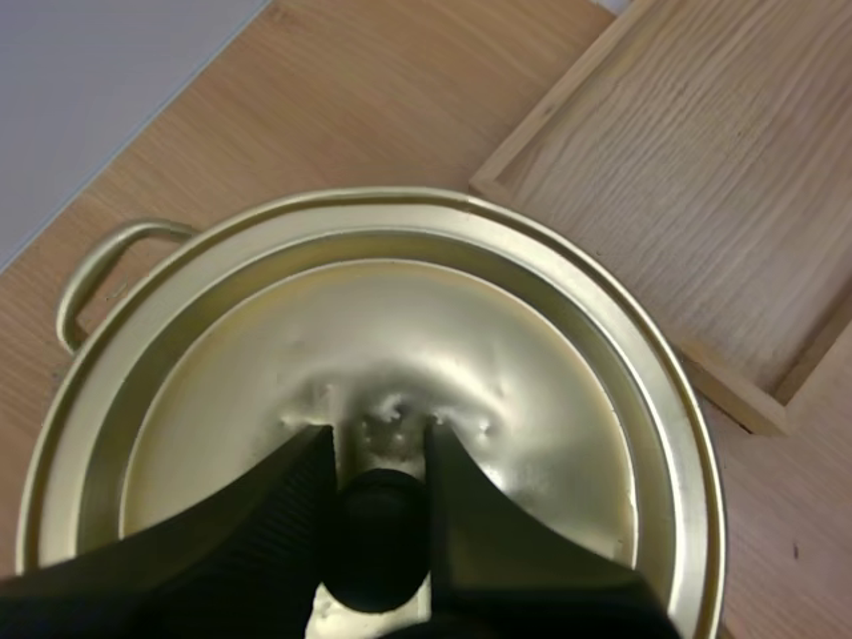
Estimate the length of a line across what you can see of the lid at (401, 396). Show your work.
Physical size ≈ 16.0 cm
Edges: (75, 364), (704, 427)
Size in the image = √((704 − 75)² + (427 − 364)²) = 632 px
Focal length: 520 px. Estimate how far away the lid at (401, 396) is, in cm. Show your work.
Depth = focal length × physical size / size in the image = 520 × 16.0 / 632 = 13.2 cm
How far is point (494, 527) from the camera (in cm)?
7.1
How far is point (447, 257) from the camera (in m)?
0.142
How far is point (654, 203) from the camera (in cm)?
22.7
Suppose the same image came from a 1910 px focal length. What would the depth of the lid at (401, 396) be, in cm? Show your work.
Depth = focal length × physical size / size in the image = 1910 × 16.0 / 632 = 48.4 cm
